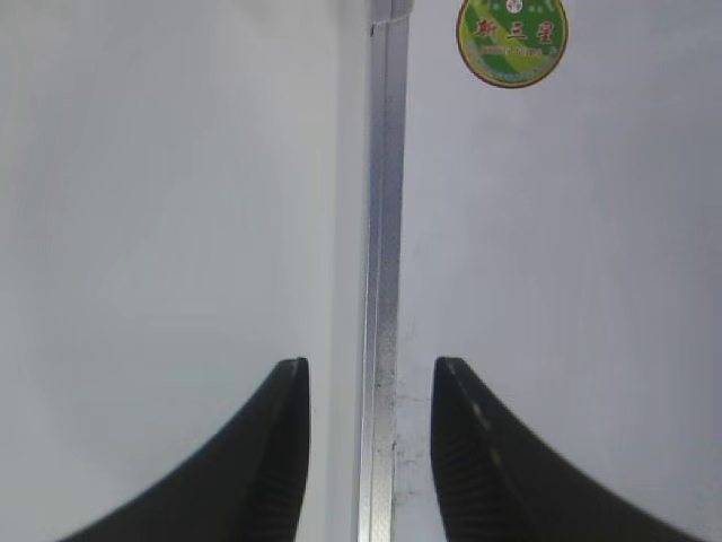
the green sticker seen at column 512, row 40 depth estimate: 27.5 cm.
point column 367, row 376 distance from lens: 28.5 cm.
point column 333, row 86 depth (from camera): 28.0 cm.
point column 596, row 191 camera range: 28.1 cm.
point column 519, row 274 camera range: 28.1 cm.
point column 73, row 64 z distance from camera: 27.5 cm.
